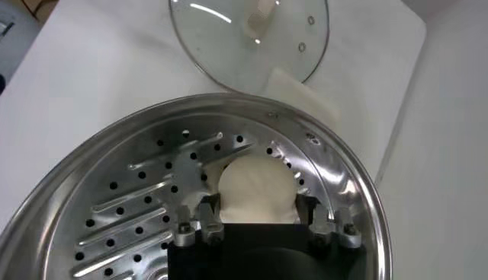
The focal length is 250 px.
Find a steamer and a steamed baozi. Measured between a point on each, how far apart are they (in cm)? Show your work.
Steamer: at (122, 190), depth ≈ 21.8 cm
Steamed baozi: at (255, 190), depth ≈ 22.8 cm
Offset across the image ≈ 11.7 cm
Depth offset = 22.8 − 21.8 = 1.0 cm
Total distance = √(offset across the image² + depth offset²) = √(11.7² + 1.0²) = 11.7 cm
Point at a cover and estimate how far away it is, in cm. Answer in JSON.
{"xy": [248, 34], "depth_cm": 41.1}
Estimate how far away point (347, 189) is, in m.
0.237
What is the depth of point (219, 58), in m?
0.397
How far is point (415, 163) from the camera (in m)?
0.445
